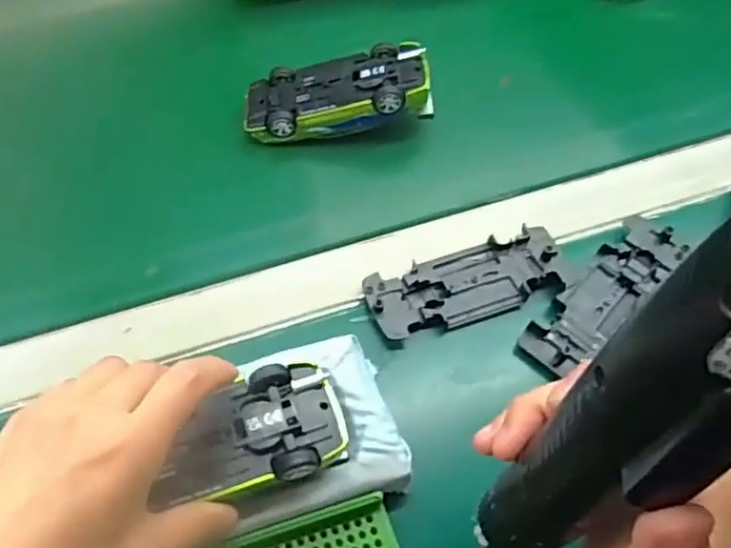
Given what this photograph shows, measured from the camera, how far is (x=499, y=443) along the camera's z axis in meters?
0.258

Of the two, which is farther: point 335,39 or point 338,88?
point 335,39

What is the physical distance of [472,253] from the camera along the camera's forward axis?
42.2cm

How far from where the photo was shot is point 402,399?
370mm

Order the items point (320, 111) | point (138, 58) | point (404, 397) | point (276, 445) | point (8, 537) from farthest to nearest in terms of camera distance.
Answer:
point (138, 58), point (320, 111), point (404, 397), point (276, 445), point (8, 537)

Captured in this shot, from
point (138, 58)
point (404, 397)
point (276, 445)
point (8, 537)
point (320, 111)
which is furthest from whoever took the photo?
point (138, 58)

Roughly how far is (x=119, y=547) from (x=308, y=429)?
0.334 ft

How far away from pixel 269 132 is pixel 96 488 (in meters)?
0.293

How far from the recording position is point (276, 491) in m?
0.307

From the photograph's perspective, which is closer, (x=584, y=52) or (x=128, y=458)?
(x=128, y=458)

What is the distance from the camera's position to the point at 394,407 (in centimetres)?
36.7

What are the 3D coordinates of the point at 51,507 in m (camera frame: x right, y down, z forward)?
(-0.114, 0.084, 0.220)

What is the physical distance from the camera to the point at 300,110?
451 millimetres

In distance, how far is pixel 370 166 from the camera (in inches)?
20.06

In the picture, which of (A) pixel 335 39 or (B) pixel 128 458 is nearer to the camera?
(B) pixel 128 458

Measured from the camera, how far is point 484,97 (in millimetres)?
520

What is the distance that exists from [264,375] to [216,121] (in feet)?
0.888

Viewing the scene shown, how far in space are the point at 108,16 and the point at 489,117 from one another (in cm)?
31.5

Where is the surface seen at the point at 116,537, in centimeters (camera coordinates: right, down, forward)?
(-9.6, 10.1, 23.7)

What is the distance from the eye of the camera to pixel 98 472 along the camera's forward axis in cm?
22.9

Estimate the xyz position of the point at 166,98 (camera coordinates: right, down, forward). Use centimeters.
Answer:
(-16.3, -14.2, 50.6)

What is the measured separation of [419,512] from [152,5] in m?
0.440

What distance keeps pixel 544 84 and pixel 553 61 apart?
24mm
